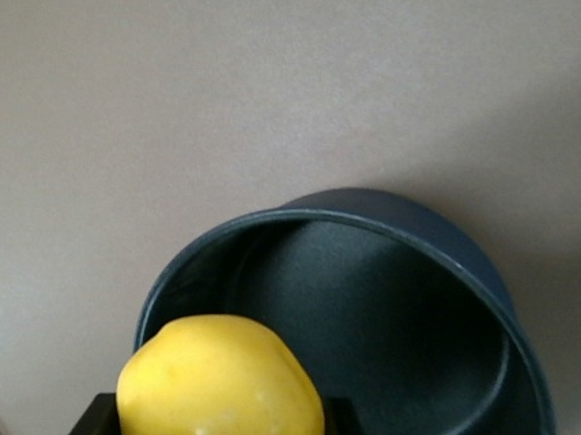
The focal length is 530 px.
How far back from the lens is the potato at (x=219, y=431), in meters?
0.129 m

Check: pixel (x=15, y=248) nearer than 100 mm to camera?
nope

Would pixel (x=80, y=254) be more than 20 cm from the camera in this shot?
yep

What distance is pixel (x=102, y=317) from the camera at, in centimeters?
34.9 cm

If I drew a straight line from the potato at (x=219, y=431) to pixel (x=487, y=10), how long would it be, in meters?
0.211 m

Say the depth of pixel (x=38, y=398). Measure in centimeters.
38.5 cm

